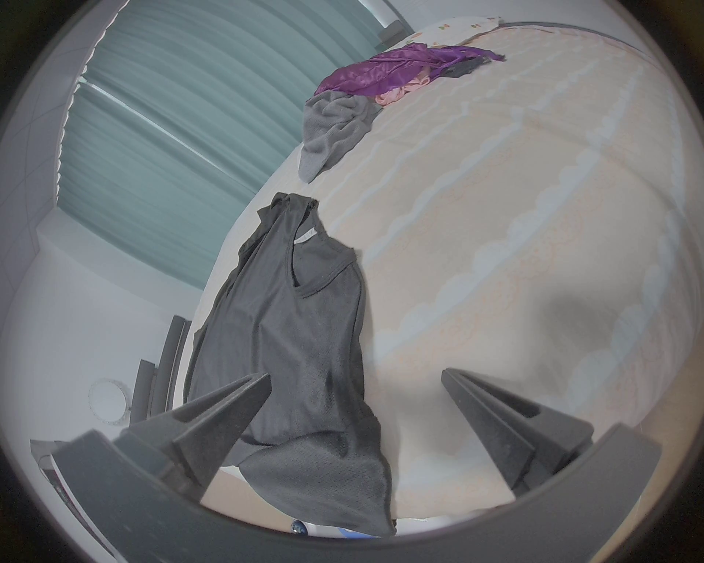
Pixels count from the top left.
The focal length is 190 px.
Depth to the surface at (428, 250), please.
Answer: 123 millimeters
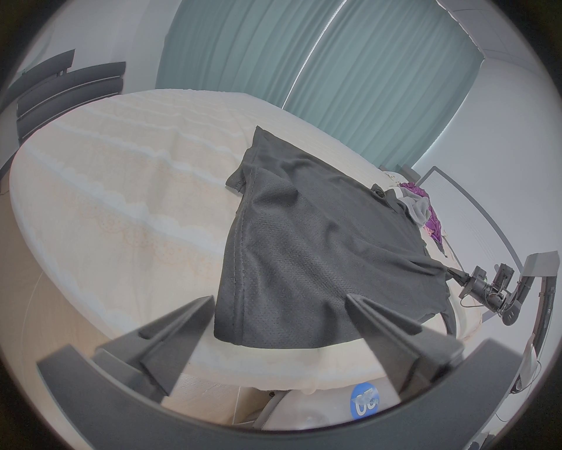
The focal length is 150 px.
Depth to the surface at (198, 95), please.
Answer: 399 millimeters
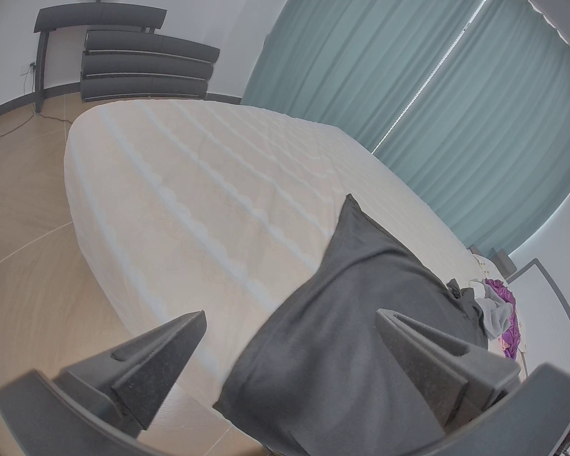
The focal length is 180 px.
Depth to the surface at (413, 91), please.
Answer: 1069 millimeters
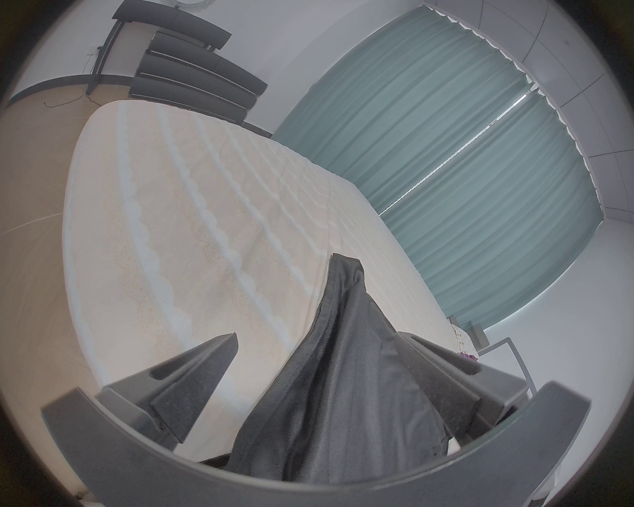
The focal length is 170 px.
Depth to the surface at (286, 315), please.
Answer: 182 millimeters
